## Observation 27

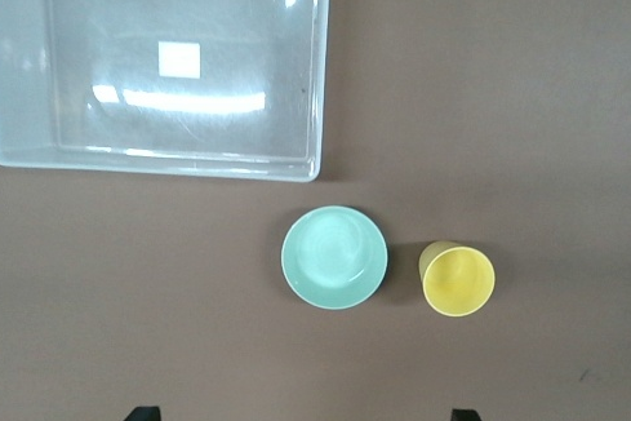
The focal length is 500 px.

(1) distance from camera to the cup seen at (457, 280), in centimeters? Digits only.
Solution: 56.2
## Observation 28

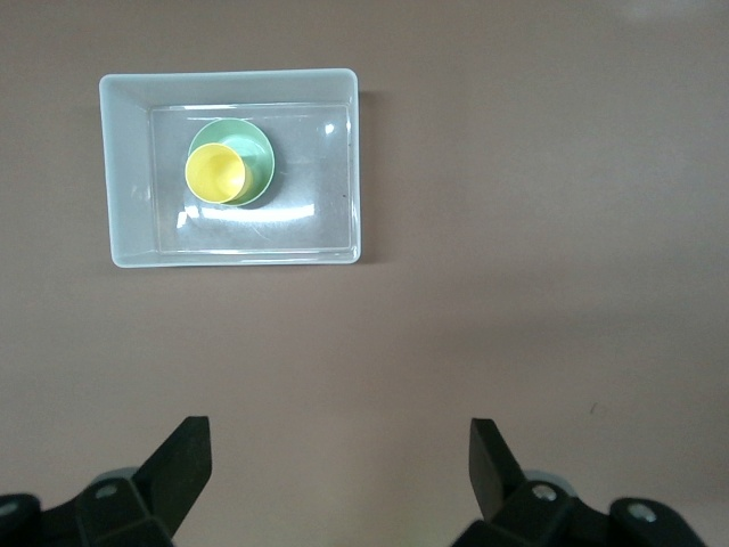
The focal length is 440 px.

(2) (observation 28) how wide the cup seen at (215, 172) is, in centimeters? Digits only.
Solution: 7.6
